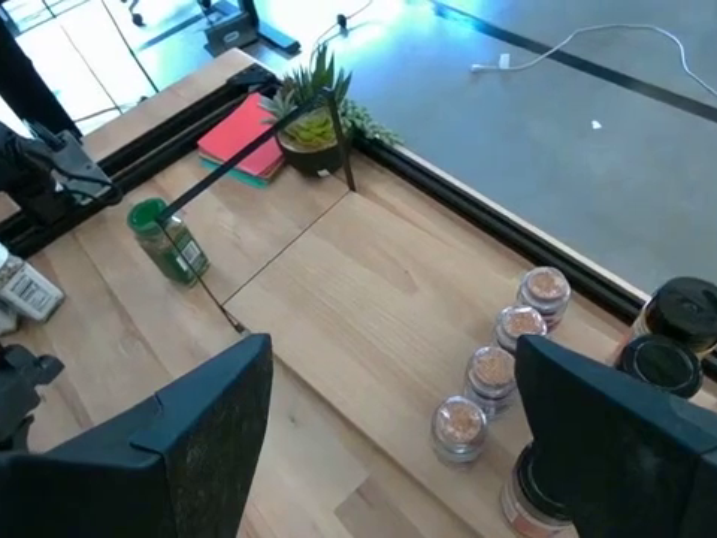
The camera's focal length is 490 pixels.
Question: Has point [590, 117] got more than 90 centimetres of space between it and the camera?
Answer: Yep.

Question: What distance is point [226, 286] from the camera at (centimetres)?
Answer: 56.3

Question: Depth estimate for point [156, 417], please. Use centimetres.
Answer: 6.6

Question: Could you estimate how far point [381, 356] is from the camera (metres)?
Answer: 0.436

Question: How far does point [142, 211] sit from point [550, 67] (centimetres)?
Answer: 196.6

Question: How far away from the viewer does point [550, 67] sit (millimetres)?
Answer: 1998

